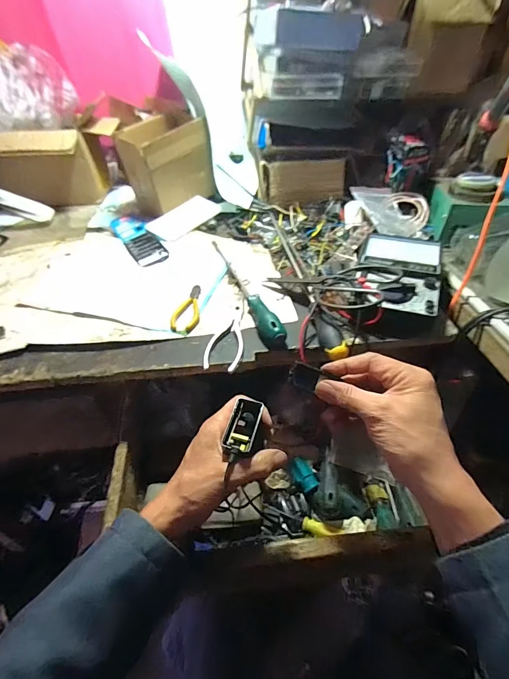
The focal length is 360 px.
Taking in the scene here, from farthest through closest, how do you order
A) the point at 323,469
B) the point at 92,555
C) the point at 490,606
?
the point at 323,469
the point at 92,555
the point at 490,606

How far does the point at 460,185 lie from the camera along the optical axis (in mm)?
573

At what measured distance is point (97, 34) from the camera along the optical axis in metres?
0.722

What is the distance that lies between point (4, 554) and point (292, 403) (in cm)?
83.7

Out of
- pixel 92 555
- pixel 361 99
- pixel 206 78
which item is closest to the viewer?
pixel 92 555

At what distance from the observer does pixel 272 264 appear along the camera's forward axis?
59.1cm

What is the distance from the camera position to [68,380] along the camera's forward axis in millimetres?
437

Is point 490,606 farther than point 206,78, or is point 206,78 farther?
point 206,78

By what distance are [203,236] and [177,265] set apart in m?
0.103

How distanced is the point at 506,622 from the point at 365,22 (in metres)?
0.678

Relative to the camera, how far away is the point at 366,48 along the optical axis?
57.9 centimetres

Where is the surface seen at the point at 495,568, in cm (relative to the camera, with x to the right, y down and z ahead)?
(16.7, 15.9, 24.7)

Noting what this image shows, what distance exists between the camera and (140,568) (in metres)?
0.302

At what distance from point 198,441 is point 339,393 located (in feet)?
0.479

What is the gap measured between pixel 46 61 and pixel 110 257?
44.9cm

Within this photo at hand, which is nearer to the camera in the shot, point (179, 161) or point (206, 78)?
point (179, 161)

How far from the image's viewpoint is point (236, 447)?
1.080 ft

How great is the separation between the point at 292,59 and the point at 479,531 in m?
0.632

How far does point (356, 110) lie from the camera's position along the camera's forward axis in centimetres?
66.2

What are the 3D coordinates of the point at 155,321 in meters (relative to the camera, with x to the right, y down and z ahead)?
(-0.138, -0.025, 0.498)

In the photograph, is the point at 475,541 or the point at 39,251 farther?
the point at 39,251

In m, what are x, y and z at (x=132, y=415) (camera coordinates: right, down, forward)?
(-0.174, 0.108, 0.509)

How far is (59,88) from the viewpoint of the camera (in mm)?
715
